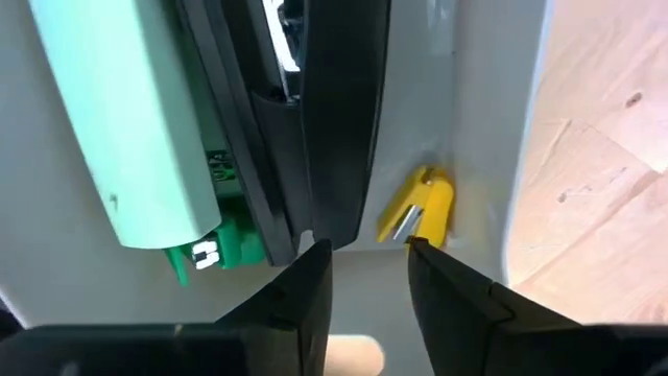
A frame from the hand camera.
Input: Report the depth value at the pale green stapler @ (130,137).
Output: about 9.0 centimeters
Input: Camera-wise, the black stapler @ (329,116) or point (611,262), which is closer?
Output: the black stapler @ (329,116)
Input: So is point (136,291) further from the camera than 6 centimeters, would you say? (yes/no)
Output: yes
